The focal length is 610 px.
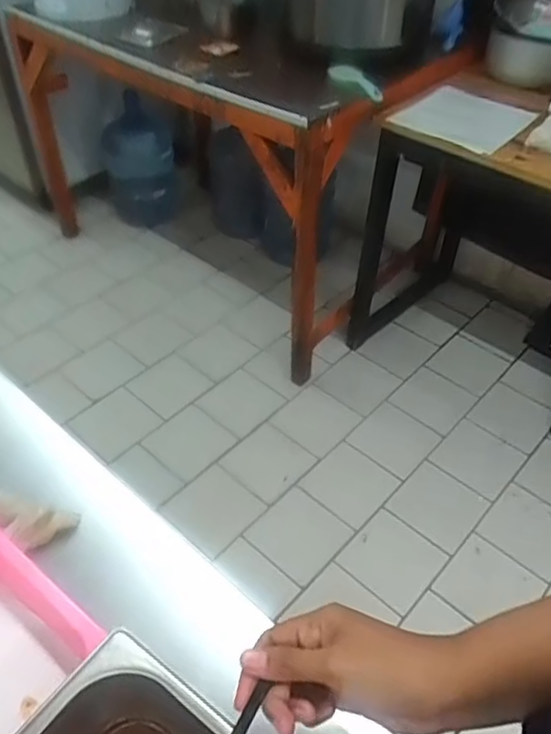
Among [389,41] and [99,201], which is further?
[99,201]

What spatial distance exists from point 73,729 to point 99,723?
0.70 inches

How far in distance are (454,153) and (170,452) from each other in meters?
0.966

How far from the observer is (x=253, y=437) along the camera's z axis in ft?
5.126

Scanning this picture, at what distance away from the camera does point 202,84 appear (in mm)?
1318

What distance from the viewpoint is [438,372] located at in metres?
1.769

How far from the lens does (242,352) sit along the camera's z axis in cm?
178.6

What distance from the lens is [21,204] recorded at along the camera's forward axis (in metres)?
2.147

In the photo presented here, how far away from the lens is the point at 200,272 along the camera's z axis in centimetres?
209.7

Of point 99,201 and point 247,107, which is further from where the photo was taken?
point 99,201

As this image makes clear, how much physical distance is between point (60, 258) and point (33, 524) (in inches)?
68.85

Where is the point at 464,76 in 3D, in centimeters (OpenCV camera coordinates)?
(47.7, -73.4, 155.0)

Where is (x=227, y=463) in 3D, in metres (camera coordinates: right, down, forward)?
(-0.121, 0.240, 1.514)

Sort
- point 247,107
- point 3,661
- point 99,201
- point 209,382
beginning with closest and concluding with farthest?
point 3,661 → point 247,107 → point 209,382 → point 99,201

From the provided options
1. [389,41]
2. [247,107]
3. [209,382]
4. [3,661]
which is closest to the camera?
[3,661]

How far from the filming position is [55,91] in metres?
1.792

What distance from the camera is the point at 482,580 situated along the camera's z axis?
4.344 feet

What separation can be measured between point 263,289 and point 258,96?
870 millimetres

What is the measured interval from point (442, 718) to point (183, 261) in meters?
1.881

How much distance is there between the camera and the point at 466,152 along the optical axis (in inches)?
49.22

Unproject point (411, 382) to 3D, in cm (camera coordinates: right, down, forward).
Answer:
(38.6, 4.3, 174.4)

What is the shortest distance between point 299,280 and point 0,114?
47.05 inches

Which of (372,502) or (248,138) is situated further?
(372,502)
